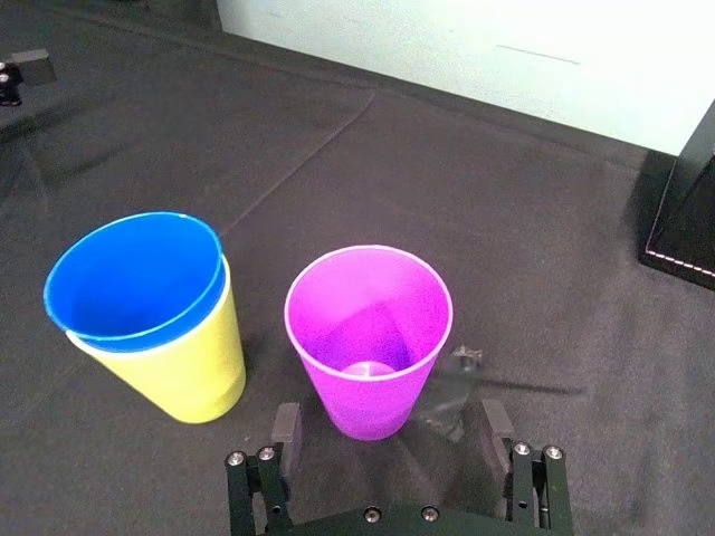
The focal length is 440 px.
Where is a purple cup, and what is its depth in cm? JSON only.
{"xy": [369, 309], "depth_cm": 21.2}
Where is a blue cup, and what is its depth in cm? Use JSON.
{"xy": [140, 281], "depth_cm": 19.8}
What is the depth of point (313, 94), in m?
0.448
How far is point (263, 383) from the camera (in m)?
0.237
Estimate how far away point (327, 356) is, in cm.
22.1
